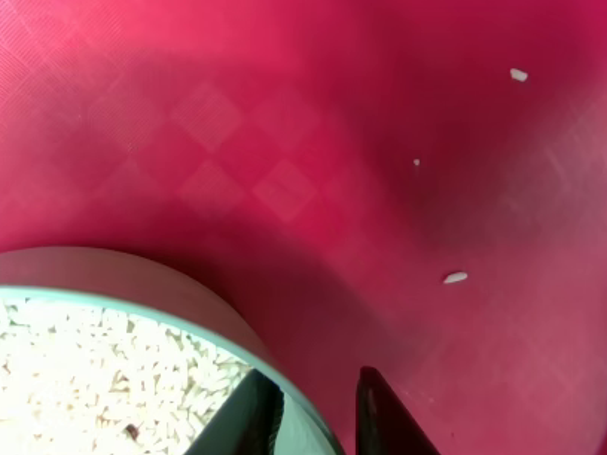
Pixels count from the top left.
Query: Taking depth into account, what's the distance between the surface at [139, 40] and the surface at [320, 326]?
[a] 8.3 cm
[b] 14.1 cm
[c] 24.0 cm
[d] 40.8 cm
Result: [a]
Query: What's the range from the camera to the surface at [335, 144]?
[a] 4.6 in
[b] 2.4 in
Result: [a]
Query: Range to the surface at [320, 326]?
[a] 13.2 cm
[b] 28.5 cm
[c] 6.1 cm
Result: [a]
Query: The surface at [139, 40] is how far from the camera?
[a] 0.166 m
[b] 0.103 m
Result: [b]
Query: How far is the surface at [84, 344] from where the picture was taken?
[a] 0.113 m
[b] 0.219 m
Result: [a]
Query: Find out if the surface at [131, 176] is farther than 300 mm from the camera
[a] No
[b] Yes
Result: [a]
